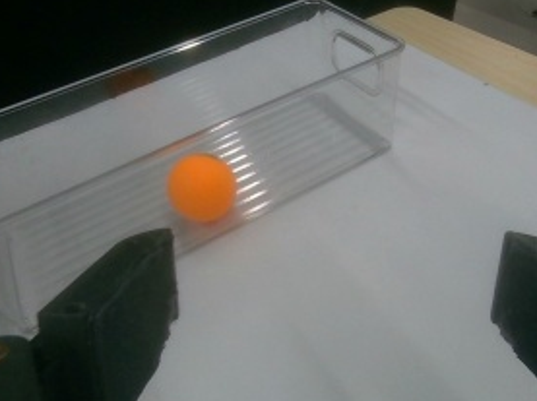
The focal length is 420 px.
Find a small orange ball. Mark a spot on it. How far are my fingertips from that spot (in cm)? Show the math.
Where the fingertips would meet: at (329, 247), depth: about 11.2 cm
Small orange ball: at (200, 177), depth: about 22.3 cm
Ahead = object depth - fingertip depth = 22.3 - 11.2 = 11.1 cm
Right of the fingertips: about -5.9 cm
Down from the fingertips: about -3.0 cm
Straight-line distance = sqrt(ahead^2 + right^2 + down^2) = sqrt(11.1^2 + (-5.9)^2 + (-3.0)^2) = 12.9 cm
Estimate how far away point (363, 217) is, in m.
0.26
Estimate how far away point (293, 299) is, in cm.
22.3
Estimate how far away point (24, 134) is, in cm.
24.8
